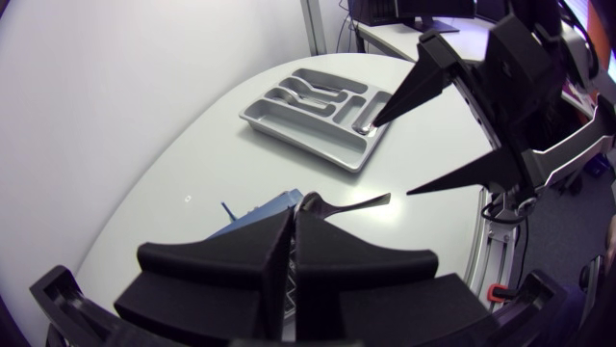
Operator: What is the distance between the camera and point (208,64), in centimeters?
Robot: 71.5 cm
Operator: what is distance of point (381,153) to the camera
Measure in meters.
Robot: 0.467 m
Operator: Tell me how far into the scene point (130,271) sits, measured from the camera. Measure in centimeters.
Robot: 37.6 cm
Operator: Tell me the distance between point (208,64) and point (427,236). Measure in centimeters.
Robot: 84.7 cm
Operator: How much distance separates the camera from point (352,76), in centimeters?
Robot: 70.2 cm
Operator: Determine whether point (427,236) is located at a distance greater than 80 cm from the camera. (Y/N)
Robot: N
